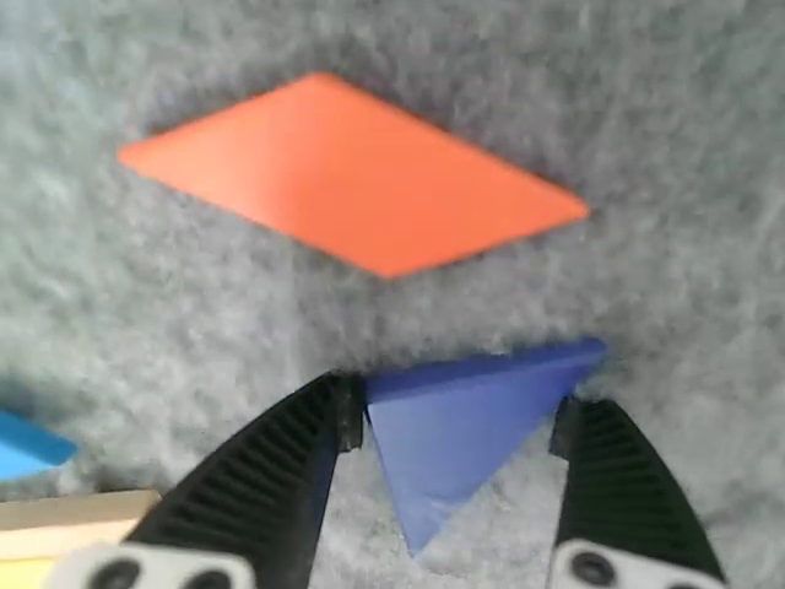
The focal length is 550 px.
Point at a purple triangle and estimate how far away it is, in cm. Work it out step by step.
Location: (472, 430)
Opposite edges: (421, 366), (512, 453)
Apparent span = sqrt((512 - 421)^2 + (453 - 366)^2) = 126 px
True span: about 2.7 cm
Depth = focal length * true span / apparent span = 550 * 2.7 / 126 = 11.8 cm
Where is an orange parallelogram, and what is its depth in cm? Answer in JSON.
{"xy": [355, 184], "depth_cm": 9.0}
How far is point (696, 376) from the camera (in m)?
0.11
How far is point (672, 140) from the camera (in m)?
0.09
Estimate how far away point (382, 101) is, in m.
0.09
